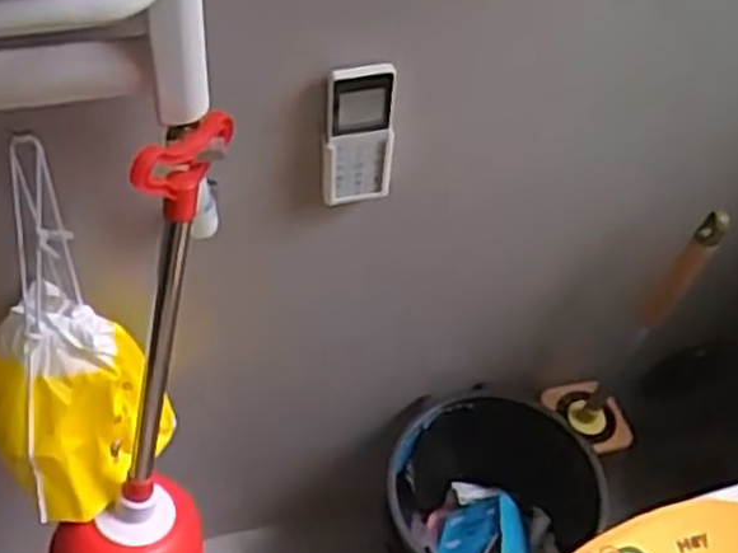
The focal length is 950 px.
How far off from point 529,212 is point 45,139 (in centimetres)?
55.0

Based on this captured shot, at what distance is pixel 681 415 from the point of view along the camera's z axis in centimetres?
146.0

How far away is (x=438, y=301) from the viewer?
1.131 meters

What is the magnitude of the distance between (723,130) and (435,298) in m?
0.364

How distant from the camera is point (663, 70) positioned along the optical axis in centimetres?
97.1

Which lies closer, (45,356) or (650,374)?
(45,356)

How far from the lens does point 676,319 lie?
1.211 metres

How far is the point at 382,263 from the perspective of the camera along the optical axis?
108.1 centimetres

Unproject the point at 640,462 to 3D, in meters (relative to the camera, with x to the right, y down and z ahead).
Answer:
(0.418, 0.286, 1.501)

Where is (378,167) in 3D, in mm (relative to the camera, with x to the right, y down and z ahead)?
(8, -96, 830)

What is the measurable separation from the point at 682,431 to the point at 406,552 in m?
0.582

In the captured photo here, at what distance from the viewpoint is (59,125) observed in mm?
701

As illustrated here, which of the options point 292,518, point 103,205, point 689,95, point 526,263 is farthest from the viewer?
point 292,518

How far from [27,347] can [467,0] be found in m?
0.492

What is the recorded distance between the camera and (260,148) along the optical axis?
83.5 cm

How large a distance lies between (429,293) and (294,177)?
319 millimetres

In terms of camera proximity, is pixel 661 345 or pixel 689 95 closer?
pixel 689 95

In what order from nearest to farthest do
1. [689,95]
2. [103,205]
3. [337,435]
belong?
[103,205], [689,95], [337,435]

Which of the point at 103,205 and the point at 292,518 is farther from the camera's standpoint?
the point at 292,518

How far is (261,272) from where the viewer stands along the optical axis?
105.4 cm

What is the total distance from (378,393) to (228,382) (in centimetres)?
18.8

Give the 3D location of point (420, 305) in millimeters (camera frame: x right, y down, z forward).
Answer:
(61, 34, 1131)

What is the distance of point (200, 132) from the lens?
2.207 ft
